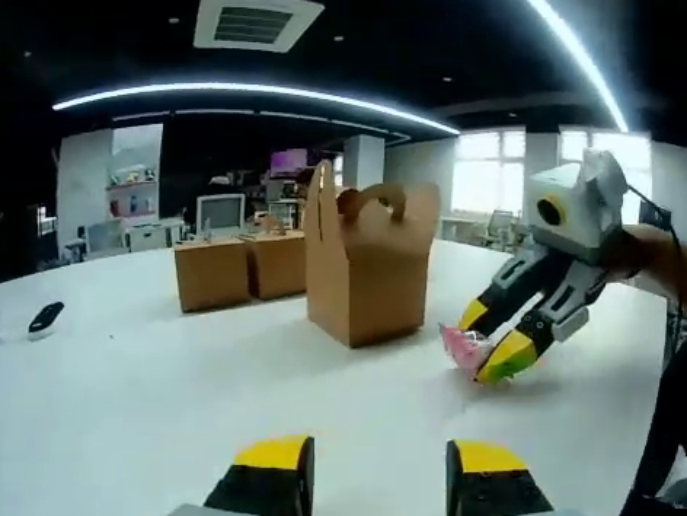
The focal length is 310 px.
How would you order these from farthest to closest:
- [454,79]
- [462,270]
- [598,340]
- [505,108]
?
[505,108] > [454,79] > [462,270] > [598,340]

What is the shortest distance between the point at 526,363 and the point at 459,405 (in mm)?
58

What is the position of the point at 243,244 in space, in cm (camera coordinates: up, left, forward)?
(2.0, 13.1, 39.0)

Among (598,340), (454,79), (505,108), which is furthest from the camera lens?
(505,108)

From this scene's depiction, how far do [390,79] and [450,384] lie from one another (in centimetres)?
402.5

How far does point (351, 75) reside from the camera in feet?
10.941

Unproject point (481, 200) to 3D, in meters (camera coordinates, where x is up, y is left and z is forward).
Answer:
(1.086, -2.408, 5.048)

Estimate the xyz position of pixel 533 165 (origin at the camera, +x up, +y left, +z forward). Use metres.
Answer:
(1.631, -3.024, 4.196)

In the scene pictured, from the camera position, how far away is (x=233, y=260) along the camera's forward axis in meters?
0.384

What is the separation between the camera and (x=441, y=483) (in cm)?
11.8

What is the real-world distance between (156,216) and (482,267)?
12.351ft

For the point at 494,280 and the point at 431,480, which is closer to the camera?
the point at 431,480

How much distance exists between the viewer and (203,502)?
0.102m

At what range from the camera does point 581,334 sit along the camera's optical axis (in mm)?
295

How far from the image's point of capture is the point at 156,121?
401.3 centimetres

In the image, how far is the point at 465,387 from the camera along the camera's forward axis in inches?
8.17

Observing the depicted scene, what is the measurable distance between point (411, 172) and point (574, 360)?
6.449 m

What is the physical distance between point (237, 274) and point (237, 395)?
0.709 feet

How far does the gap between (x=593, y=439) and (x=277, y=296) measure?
39.9 centimetres

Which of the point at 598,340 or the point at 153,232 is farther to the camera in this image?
the point at 153,232

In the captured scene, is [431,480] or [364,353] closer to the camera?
[431,480]

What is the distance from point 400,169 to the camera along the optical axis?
6455 millimetres

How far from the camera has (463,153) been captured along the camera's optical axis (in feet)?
17.271
